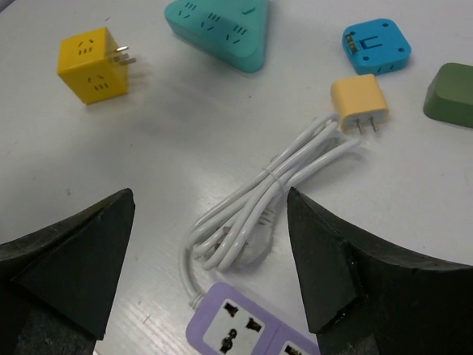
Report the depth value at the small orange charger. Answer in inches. 12
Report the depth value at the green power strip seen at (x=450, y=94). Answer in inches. 11
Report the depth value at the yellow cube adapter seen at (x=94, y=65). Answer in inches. 14
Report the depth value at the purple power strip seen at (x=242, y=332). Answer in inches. 9
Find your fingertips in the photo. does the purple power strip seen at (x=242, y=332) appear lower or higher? Lower.
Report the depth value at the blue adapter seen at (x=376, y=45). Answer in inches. 13
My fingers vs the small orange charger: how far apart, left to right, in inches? right 5
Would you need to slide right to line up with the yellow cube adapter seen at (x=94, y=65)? Nope.
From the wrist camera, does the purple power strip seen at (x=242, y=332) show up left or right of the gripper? right
